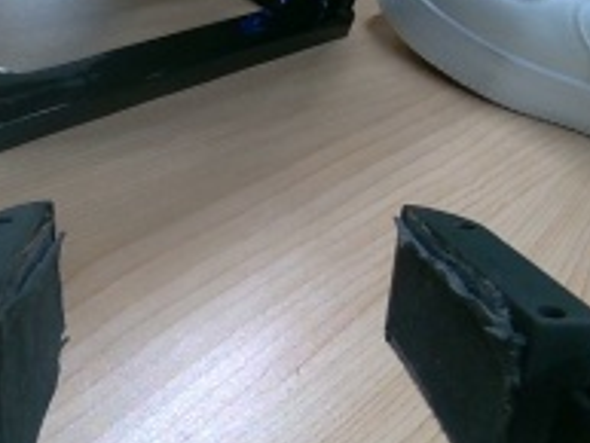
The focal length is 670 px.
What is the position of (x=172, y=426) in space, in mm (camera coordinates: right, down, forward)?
(-37, 62, 194)

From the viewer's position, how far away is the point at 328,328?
24.5 cm

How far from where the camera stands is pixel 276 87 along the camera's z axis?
0.357 metres

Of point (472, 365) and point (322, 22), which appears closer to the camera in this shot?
point (472, 365)

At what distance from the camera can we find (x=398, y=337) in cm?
12.5

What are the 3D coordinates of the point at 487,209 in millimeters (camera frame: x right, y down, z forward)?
(90, -5, 337)

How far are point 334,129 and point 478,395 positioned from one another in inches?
10.33

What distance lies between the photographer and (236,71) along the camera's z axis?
0.356 metres

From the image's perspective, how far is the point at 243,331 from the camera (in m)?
0.230

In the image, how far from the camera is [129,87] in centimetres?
29.8

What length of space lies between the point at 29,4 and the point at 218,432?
255 millimetres

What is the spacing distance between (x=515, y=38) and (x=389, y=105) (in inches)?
3.19

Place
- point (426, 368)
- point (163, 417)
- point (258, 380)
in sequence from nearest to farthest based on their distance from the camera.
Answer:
point (426, 368) < point (163, 417) < point (258, 380)

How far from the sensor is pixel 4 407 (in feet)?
0.245

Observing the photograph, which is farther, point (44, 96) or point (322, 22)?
point (322, 22)

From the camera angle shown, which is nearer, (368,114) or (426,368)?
(426,368)

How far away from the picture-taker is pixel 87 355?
0.201 meters

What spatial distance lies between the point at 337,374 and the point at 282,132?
0.137 metres

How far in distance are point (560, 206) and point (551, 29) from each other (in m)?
0.105

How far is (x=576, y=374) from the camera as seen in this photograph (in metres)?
0.085

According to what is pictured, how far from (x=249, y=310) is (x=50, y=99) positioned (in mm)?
124

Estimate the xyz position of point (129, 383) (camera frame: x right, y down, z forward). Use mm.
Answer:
(-51, 51, 199)

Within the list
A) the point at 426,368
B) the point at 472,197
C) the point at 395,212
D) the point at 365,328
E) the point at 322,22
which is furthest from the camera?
the point at 322,22
